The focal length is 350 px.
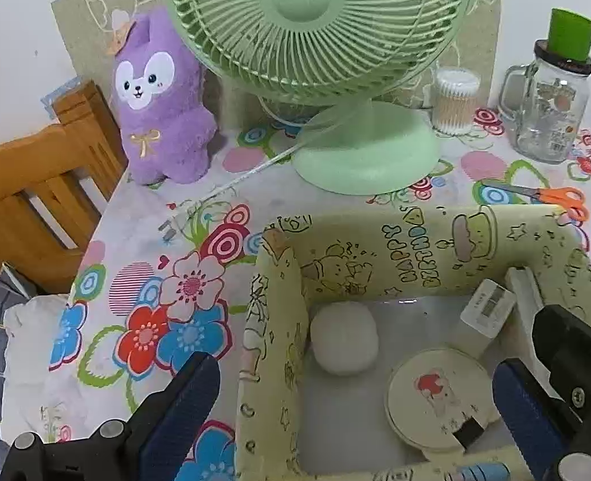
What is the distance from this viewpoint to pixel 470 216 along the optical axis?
0.638ft

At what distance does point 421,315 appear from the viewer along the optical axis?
0.25 metres

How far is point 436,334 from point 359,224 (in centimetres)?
10.5

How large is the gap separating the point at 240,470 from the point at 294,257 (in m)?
0.14

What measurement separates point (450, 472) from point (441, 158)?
1.121 feet

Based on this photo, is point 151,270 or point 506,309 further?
point 151,270

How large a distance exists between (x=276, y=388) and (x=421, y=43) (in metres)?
0.24

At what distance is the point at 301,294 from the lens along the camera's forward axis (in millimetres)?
241

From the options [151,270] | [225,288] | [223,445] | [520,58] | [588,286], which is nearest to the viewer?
[588,286]

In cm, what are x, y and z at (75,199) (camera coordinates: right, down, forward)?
(-41.1, -7.8, 55.6)

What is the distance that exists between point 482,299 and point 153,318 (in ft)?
0.91

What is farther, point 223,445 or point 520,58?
point 520,58

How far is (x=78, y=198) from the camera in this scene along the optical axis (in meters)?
0.56

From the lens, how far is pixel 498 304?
19.4 cm

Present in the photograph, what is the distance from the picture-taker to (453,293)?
244mm

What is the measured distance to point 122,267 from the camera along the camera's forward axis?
35.8 cm

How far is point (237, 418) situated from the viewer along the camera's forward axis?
0.14m

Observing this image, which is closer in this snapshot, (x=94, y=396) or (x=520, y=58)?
(x=94, y=396)

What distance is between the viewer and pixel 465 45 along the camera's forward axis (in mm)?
378

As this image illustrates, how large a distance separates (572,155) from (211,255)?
0.46m

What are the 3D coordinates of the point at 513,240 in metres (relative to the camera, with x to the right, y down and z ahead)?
(0.143, -0.001, 0.200)

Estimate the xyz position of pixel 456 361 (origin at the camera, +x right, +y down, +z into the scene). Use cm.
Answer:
(10.7, 8.2, 20.9)

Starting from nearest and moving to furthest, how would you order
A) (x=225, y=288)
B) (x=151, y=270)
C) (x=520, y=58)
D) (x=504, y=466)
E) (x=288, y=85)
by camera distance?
(x=504, y=466)
(x=288, y=85)
(x=225, y=288)
(x=151, y=270)
(x=520, y=58)
